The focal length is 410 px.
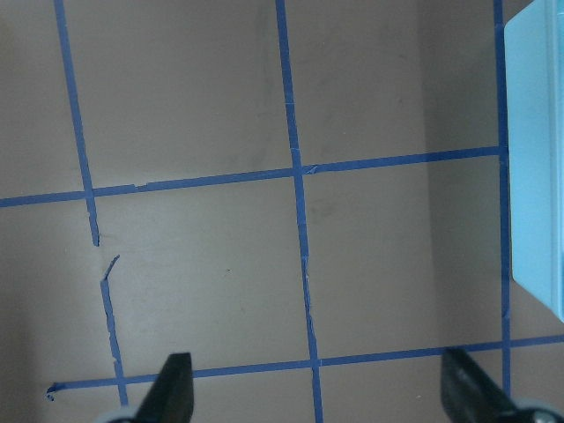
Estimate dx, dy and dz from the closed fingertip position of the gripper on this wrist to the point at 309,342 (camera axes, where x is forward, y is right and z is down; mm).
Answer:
(351, 21, 106)

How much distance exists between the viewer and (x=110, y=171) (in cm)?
47.8

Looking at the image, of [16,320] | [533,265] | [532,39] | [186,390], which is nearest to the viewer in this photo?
[186,390]

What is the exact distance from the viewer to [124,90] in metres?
0.463

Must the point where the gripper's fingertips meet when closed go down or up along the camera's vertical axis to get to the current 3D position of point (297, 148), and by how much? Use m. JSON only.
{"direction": "up", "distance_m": 0.130}

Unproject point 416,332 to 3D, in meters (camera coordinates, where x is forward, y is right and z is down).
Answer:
(0.508, 0.164, 0.150)

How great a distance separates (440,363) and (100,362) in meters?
0.429

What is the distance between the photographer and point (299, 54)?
456 mm

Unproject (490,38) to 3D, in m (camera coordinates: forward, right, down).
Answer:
(0.452, 0.229, -0.192)

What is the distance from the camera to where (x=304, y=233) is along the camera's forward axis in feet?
1.605

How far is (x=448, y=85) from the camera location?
1.512ft

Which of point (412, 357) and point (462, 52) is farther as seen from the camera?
point (412, 357)

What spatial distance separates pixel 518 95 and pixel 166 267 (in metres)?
0.440

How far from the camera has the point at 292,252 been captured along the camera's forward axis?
493 millimetres

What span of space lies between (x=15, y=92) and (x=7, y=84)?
12 mm

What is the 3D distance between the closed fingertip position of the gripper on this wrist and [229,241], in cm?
34.1

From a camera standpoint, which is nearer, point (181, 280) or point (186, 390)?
point (186, 390)

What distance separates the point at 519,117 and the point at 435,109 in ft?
0.282

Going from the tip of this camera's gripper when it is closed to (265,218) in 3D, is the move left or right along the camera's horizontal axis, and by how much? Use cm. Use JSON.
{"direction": "left", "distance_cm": 3.3}

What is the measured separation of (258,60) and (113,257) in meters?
0.289

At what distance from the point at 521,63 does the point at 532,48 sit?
2.7cm

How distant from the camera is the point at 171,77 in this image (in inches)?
18.15

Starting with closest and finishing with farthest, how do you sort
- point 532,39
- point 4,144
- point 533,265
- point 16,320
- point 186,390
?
point 186,390, point 532,39, point 533,265, point 4,144, point 16,320

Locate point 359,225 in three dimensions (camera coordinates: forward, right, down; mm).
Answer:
(487, 89, 16)

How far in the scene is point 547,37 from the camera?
1.211ft

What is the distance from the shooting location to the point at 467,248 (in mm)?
490
